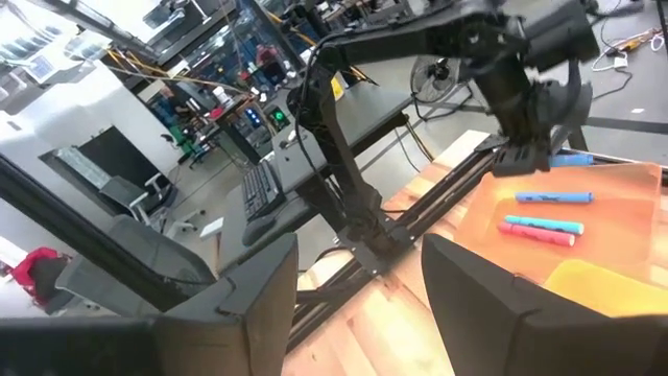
1. How far back from the lens is the spot at pixel (69, 229), in feet?
Roughly 1.7 feet from the viewpoint.
2. How far back from the lens is the spot at pixel (109, 187), in feet?
Roughly 13.9 feet from the viewpoint.
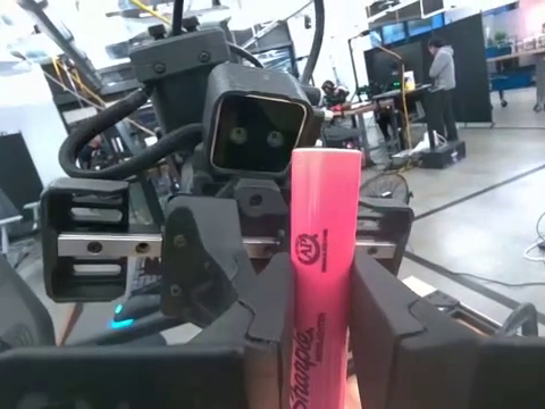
3. How far back from the lens is the spot at pixel (77, 214), in feet?
Roughly 0.5 feet from the viewpoint.
4. How far back from the lens is the spot at pixel (472, 28), in feet?
Roughly 16.0 feet from the viewpoint.
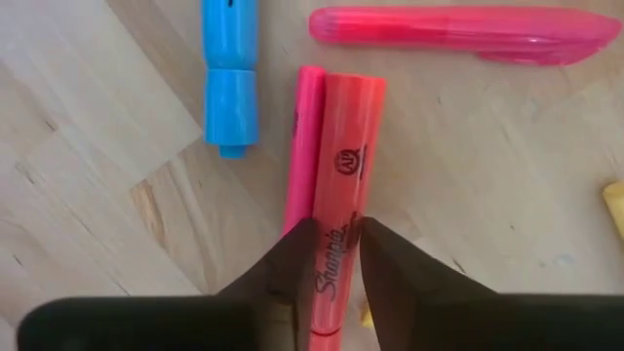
5. How far back from the lens is the spot at pixel (492, 141), in feet?
Roughly 0.4 feet from the viewpoint.
6. How far back from the lens is the spot at pixel (439, 53), in feet?
Roughly 0.3 feet from the viewpoint.
